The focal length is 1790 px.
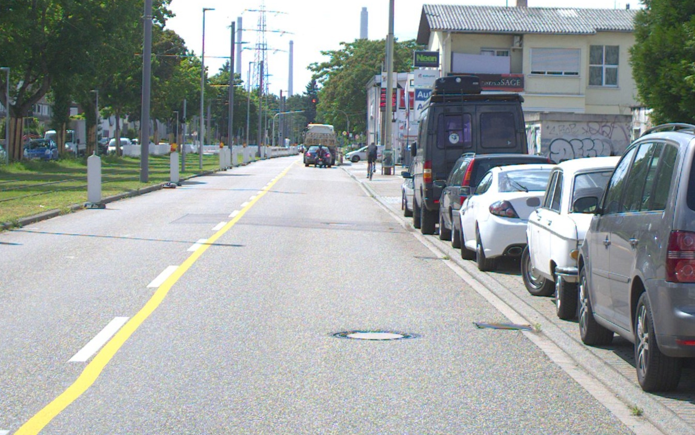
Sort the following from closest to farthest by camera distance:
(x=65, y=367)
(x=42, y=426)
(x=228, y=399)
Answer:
(x=42, y=426) → (x=228, y=399) → (x=65, y=367)

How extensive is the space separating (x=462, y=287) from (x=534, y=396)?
8.61m

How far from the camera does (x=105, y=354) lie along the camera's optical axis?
1315cm

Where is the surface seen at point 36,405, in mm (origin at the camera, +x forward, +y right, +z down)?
(10706, -1849, 1111)

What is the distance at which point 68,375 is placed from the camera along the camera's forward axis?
39.5 feet

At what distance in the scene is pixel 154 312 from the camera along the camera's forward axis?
52.5 feet

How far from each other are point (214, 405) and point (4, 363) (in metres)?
2.49

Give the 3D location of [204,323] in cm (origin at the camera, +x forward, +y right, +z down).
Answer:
(1530, -122, 90)

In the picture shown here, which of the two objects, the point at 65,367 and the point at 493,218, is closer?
the point at 65,367

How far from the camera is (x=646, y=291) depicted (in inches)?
449

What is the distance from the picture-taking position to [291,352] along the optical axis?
13370 millimetres

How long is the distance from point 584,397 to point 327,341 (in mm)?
3424

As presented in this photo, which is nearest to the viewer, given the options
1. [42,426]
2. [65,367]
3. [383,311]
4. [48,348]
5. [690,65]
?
[42,426]

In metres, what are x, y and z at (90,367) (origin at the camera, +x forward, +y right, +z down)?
(12.48, -1.79, 1.03)

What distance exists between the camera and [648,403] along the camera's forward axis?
35.4ft

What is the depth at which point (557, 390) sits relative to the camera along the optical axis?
451 inches

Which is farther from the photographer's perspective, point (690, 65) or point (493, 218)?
point (690, 65)

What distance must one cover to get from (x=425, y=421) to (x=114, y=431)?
68.2 inches

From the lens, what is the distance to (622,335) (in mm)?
13577

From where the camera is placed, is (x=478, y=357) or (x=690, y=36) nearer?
(x=478, y=357)

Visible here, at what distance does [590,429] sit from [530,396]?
4.41 feet

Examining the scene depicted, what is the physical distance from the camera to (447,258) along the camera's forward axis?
25644 mm

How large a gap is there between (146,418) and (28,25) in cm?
6655
